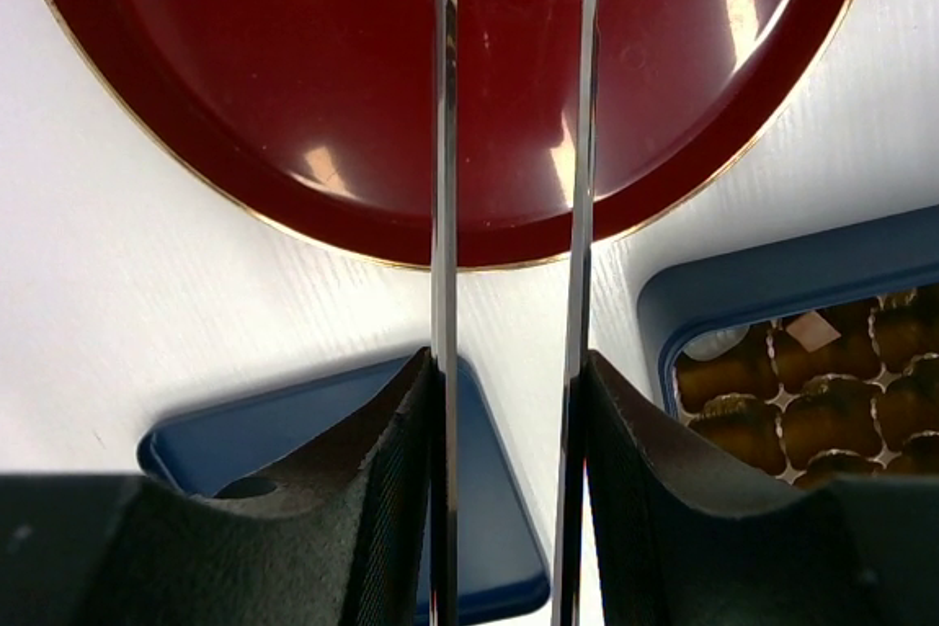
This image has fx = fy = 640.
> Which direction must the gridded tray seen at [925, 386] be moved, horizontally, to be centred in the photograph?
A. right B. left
B
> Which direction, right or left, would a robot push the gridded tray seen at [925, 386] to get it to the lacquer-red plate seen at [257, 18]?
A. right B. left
B
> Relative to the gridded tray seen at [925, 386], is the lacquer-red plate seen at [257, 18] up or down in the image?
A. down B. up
B
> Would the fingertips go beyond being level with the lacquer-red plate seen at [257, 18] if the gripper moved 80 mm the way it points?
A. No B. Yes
A
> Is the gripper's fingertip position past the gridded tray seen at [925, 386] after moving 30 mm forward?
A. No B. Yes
A
